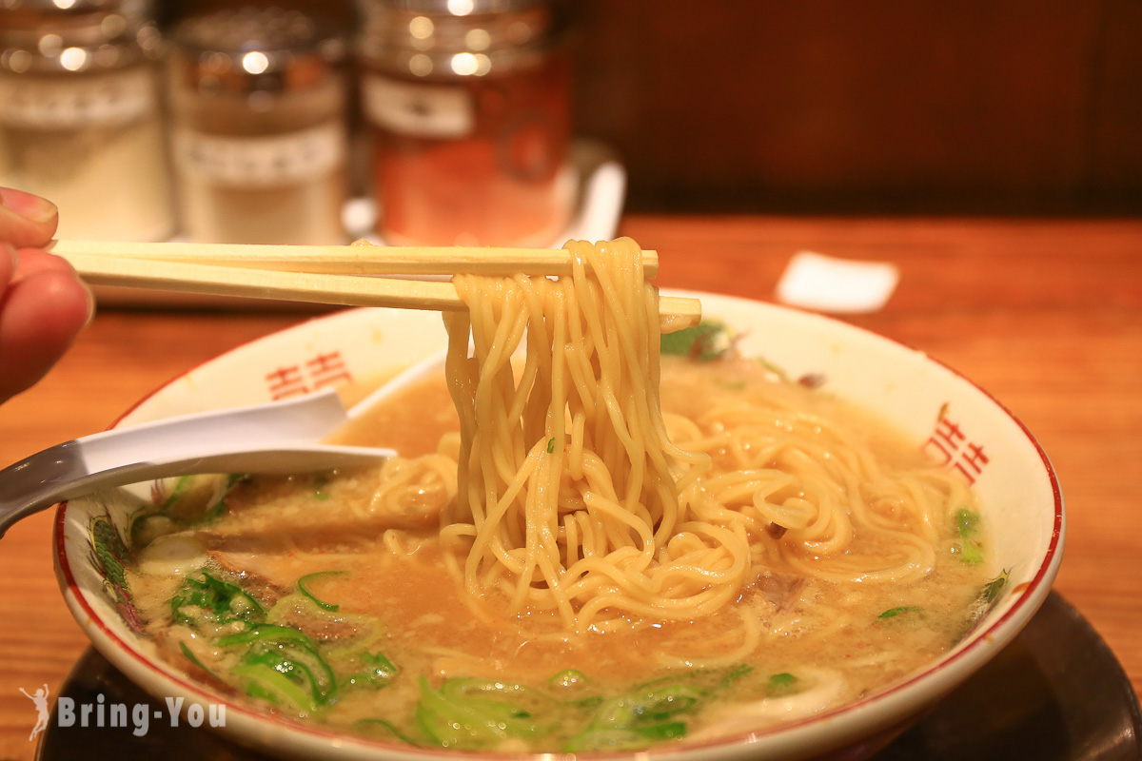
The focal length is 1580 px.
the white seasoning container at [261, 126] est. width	6.0 centimeters
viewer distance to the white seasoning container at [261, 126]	54.2 centimeters
